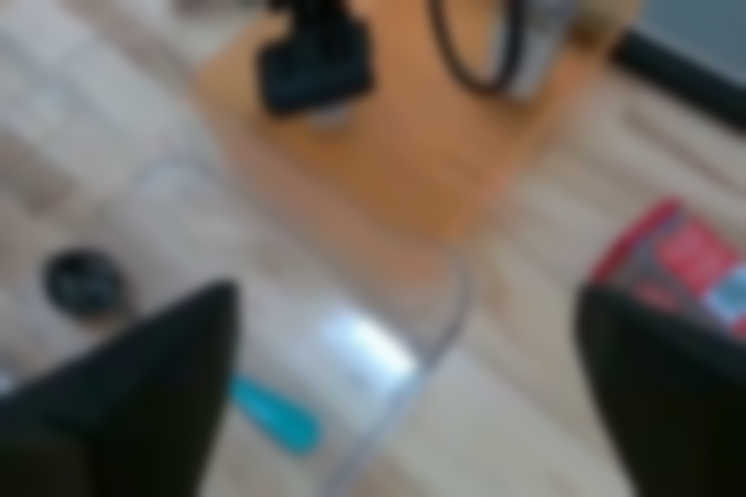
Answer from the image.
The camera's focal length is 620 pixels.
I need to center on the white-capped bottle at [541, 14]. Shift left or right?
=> right
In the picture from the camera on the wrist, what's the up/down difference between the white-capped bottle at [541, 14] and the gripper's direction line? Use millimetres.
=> 31 up
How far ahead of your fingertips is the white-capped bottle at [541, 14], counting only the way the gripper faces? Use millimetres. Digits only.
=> 289
